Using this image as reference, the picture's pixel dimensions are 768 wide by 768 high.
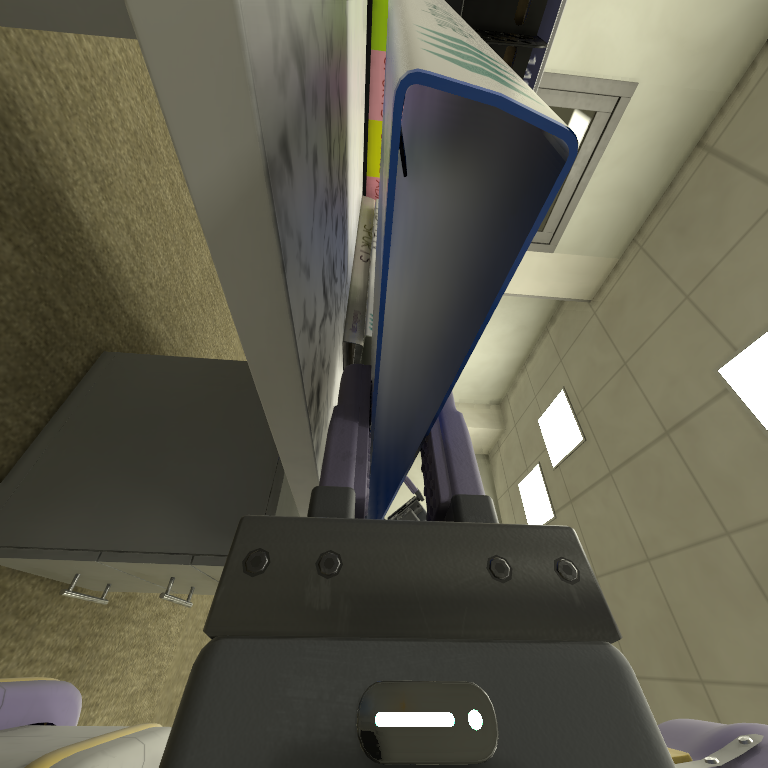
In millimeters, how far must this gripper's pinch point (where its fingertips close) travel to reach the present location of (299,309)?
56

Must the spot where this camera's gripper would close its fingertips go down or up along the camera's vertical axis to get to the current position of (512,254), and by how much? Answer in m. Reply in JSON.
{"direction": "up", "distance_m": 0.021}

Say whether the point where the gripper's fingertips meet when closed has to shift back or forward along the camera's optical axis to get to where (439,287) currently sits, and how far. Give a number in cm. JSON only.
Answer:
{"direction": "back", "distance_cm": 2.7}

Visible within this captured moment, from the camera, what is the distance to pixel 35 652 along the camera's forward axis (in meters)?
0.836

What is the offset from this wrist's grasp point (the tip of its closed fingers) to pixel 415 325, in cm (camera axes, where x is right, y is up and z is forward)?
(0.9, 2.3, 0.5)

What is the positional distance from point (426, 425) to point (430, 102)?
0.150 meters

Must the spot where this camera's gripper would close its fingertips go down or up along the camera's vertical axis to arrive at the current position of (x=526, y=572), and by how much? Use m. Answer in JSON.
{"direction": "down", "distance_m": 0.036}

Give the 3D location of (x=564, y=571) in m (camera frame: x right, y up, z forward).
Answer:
(0.034, -0.035, 0.062)

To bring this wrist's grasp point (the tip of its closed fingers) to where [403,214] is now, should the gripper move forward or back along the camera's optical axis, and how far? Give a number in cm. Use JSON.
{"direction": "forward", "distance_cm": 8.1}

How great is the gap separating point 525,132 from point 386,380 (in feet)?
0.538

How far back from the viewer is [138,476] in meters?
0.762

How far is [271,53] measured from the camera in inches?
3.61

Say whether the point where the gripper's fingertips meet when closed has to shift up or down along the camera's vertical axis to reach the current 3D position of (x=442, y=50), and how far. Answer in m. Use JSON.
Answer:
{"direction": "up", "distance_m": 0.047}

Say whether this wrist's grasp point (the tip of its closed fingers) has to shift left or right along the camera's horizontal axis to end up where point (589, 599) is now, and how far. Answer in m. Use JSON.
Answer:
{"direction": "right", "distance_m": 0.033}

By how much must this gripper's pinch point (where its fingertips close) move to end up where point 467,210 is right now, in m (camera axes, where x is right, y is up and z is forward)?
(0.017, 0.042, -0.047)

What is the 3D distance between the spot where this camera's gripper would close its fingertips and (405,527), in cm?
7.0

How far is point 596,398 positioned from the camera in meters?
2.797

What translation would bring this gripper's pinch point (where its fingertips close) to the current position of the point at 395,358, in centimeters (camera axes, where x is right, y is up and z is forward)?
(0.2, 1.3, 5.3)

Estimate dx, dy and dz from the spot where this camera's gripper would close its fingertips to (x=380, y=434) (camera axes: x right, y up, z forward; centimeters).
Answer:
(-0.6, -3.3, 8.7)

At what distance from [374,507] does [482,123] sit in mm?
194
